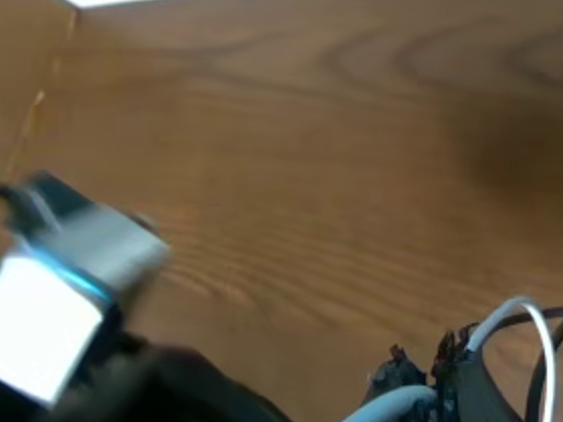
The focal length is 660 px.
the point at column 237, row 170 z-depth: 69.4 cm.
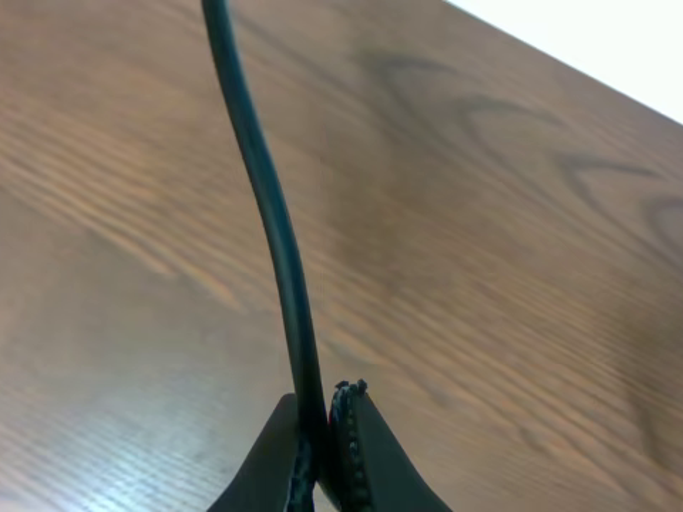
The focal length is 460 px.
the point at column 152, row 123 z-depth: 37.6 cm.
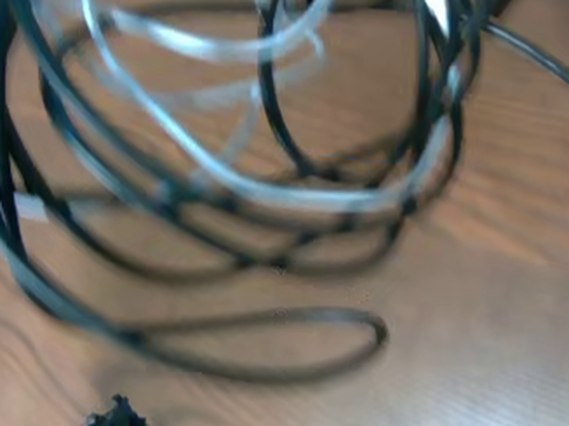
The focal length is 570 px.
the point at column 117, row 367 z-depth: 53.6 cm.
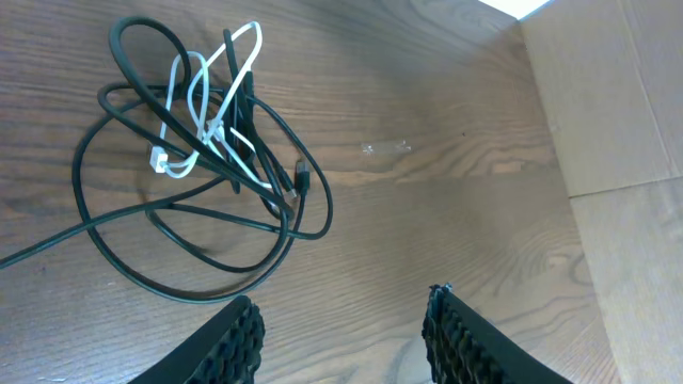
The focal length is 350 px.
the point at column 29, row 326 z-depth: 21.2 cm.
